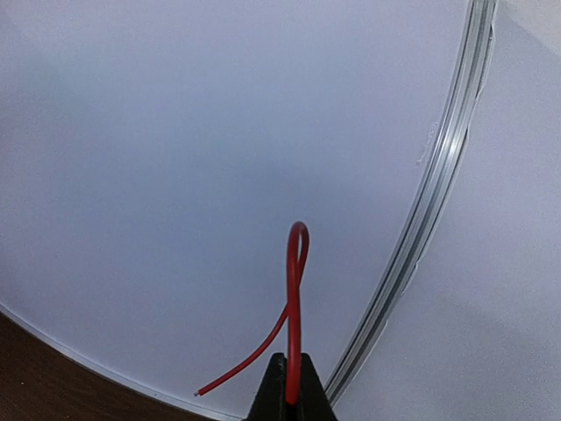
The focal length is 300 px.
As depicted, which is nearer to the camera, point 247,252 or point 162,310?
point 247,252

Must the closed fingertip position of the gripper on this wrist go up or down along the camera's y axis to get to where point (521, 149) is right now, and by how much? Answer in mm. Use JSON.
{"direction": "up", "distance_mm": 113}

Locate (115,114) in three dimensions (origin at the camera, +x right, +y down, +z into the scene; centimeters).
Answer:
(-26.9, -15.0, 40.4)

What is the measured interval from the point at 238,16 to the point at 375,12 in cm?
19.1

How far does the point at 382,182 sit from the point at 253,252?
0.715 ft

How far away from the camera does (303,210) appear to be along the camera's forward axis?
1.404 feet

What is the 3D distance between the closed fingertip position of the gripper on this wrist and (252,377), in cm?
52.7

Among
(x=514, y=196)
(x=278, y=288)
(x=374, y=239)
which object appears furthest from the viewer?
(x=278, y=288)

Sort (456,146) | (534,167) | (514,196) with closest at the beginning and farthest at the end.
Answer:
(534,167)
(514,196)
(456,146)

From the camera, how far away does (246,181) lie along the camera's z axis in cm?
42.1

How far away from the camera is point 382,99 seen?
375 mm

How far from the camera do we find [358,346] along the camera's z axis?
0.471m

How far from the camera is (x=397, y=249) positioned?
0.431 meters

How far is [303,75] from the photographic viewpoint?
0.374 meters

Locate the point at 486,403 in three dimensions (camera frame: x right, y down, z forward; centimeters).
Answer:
(17.1, 16.6, 17.4)

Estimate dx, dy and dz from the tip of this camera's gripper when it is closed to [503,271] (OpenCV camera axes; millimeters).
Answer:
(200, 3, 127)

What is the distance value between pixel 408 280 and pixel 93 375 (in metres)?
0.713

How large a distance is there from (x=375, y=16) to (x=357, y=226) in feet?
1.007

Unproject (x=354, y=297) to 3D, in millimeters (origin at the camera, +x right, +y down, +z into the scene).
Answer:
(114, 145, 463)

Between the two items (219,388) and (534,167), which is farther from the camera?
(219,388)

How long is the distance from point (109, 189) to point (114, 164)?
0.046 meters

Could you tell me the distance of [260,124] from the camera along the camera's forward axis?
0.398 meters

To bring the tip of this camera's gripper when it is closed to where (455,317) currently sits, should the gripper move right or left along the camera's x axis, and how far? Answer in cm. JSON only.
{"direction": "right", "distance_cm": 18.3}

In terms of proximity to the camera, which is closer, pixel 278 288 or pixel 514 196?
pixel 514 196

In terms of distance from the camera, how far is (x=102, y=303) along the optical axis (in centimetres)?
50.9

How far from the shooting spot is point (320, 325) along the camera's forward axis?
0.483 metres

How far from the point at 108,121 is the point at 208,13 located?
0.753 feet
